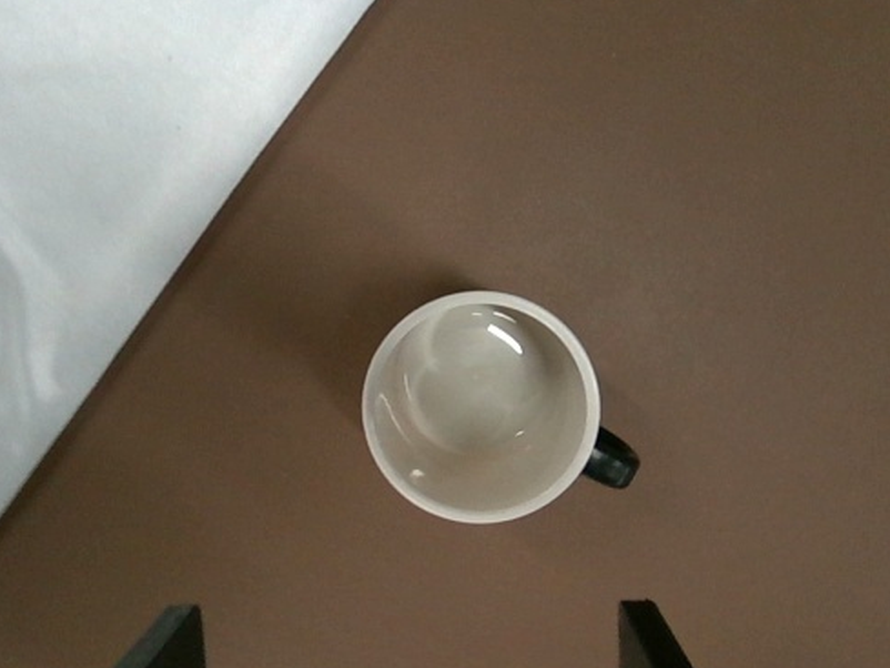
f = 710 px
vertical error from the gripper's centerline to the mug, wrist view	18 millimeters up
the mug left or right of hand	right
